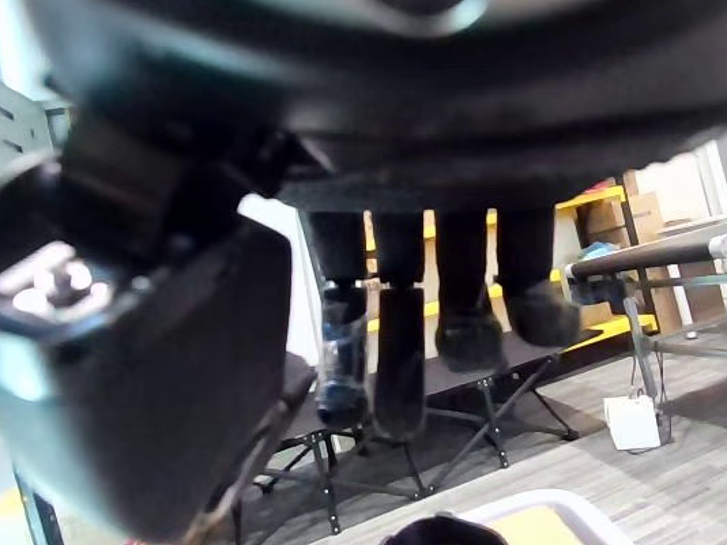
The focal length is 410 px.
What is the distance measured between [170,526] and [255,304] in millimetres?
45

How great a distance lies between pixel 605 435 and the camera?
153.0cm

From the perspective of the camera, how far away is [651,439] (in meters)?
1.377

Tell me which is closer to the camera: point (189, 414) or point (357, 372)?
point (189, 414)

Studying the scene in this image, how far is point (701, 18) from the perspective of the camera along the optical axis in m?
0.051

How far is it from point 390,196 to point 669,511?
1435 mm

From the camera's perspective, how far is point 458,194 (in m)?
0.068

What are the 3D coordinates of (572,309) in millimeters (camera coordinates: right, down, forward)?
(65, 12, 124)

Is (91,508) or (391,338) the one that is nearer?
(91,508)

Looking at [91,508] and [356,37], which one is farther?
[91,508]

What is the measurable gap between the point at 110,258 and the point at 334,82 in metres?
0.040

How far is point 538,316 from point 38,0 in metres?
0.123

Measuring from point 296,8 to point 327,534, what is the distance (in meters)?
1.658

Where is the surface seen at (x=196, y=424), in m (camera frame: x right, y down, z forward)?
(-0.030, 0.028, 0.076)

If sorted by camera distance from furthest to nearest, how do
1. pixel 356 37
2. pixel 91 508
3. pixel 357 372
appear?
1. pixel 357 372
2. pixel 91 508
3. pixel 356 37

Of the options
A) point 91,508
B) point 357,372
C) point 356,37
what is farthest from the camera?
point 357,372

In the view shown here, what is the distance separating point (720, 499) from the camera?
1.016 m

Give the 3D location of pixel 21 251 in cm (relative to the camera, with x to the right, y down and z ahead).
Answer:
(-5.1, -0.3, 6.5)

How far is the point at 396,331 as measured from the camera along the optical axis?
0.126m

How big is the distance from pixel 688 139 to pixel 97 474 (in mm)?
109

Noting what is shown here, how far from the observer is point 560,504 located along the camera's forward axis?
1.208 feet

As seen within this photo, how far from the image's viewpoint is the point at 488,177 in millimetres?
63

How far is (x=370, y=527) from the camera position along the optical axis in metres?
1.367
